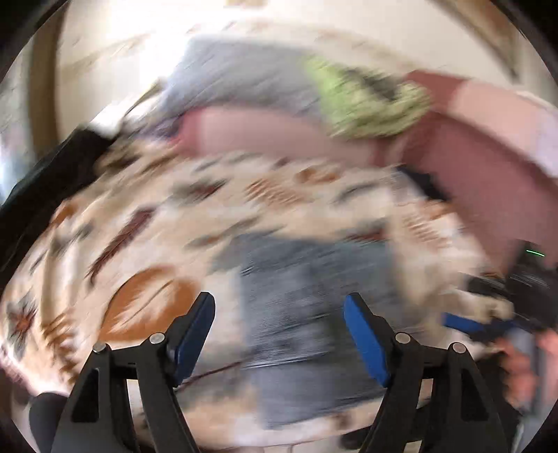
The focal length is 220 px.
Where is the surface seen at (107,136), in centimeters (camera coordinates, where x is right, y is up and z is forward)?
(-63.4, 38.5, 53.7)

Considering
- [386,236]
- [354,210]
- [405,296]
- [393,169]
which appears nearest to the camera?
[405,296]

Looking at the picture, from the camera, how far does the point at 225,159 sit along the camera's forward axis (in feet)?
2.033

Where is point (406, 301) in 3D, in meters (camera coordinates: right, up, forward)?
(0.201, -0.098, 0.283)

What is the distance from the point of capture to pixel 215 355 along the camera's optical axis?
0.660 ft

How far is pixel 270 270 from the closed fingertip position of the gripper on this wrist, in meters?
0.147

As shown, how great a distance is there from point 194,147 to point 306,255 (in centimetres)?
59.7

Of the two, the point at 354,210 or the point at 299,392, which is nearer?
the point at 299,392

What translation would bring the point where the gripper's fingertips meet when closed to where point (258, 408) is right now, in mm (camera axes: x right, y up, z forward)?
(-20, -135, 34)

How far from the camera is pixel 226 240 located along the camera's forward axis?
1.148 ft

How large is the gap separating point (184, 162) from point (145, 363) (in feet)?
2.162

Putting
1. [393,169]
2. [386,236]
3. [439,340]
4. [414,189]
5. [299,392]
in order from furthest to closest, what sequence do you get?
1. [393,169]
2. [414,189]
3. [386,236]
4. [439,340]
5. [299,392]

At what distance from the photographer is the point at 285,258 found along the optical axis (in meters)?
0.289

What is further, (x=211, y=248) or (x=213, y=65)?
(x=213, y=65)

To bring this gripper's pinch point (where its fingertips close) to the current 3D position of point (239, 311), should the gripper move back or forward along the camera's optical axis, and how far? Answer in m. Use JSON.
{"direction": "forward", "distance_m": 0.119}

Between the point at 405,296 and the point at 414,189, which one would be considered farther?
the point at 414,189

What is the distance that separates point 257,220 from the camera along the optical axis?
0.403m

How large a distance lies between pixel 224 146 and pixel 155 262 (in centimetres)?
51.3

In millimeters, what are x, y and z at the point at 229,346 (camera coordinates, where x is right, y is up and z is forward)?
(-54, -119, 212)

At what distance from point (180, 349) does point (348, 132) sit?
0.737 meters

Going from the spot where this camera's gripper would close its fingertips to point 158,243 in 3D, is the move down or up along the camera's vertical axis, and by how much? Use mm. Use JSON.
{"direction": "up", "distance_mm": 29}

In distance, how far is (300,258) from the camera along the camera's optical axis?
0.958 feet

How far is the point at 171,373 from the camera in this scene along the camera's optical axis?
5.6 cm

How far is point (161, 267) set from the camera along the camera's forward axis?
283 mm

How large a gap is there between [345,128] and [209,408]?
760 mm

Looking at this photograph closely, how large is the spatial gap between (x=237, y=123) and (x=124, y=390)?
739mm

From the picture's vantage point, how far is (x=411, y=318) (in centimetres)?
25.7
